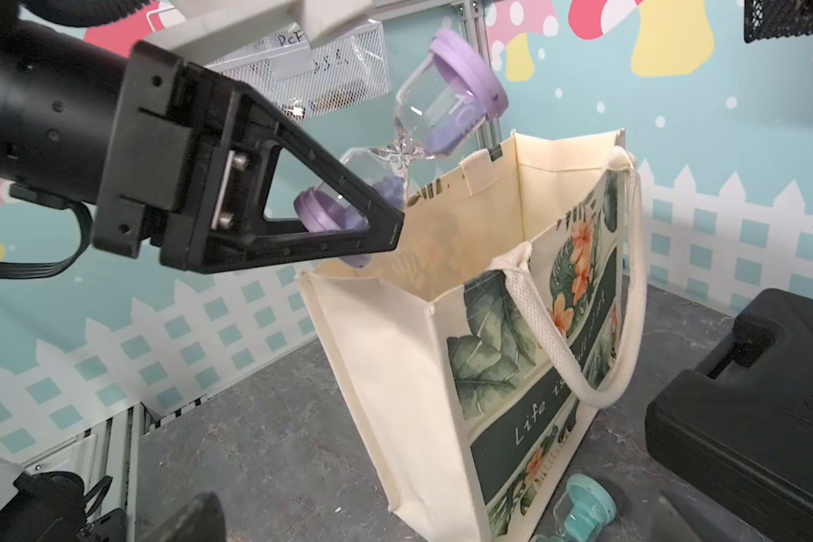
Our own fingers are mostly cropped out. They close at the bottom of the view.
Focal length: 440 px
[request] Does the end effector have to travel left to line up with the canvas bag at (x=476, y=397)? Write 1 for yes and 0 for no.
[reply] 0
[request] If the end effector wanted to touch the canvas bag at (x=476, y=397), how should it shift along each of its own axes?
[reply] right by 0.9 inches, down by 4.3 inches, forward by 6.6 inches
